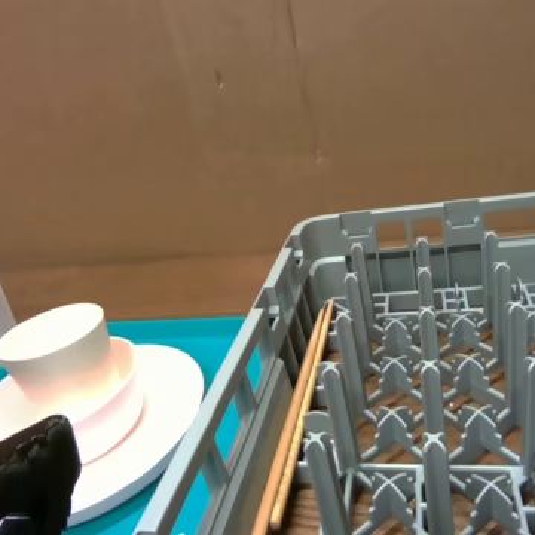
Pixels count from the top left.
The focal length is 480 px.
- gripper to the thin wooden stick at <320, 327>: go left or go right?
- Right
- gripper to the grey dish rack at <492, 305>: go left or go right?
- Right
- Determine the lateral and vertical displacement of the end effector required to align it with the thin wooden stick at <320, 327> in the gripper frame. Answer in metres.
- 0.011 m to the right, 0.158 m down
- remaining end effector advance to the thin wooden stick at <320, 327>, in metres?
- 0.296 m
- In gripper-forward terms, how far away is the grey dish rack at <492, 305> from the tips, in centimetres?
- 27.0 cm
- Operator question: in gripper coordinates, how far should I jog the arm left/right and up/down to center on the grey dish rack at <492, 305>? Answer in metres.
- 0.150 m to the right, 0.120 m down
